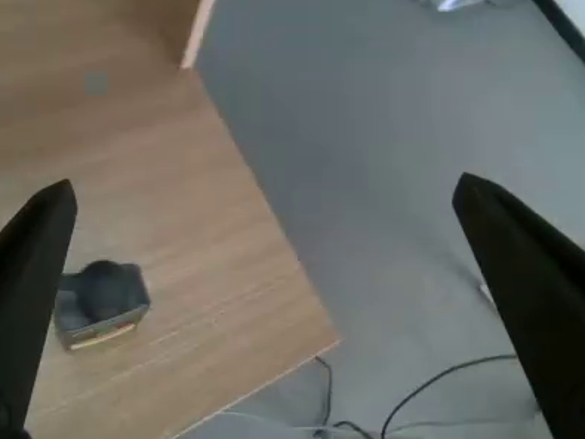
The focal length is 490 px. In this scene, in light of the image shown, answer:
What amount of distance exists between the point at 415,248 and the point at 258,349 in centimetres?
131.8

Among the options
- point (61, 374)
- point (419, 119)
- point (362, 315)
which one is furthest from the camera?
point (419, 119)

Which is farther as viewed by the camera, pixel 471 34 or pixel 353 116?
pixel 471 34

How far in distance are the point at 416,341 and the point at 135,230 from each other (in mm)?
1300

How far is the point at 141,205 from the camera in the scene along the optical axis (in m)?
0.452

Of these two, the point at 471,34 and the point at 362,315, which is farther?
the point at 471,34

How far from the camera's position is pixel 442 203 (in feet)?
5.954

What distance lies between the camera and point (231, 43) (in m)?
1.687

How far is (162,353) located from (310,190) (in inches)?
47.96

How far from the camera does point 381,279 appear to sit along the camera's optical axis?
1.593 metres

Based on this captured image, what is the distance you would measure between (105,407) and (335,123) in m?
1.486

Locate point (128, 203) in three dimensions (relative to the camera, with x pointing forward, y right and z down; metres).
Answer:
(0.446, -0.157, -0.015)

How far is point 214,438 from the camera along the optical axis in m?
1.165

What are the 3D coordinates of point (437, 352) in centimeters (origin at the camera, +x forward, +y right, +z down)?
(159.0, 44.7, 41.6)

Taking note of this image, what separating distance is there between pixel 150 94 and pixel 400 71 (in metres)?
1.654

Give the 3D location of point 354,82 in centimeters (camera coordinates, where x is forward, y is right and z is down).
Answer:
(186.0, 22.6, -51.5)

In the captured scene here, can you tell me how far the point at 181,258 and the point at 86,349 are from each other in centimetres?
11.7

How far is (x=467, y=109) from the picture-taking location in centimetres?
205.8

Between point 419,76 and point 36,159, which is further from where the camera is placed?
point 419,76

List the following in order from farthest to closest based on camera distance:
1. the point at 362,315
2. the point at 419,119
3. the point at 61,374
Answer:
the point at 419,119 → the point at 362,315 → the point at 61,374

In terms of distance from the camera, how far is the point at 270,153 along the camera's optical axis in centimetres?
158.5

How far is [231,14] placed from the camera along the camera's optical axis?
5.697ft

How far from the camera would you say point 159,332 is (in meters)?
0.417
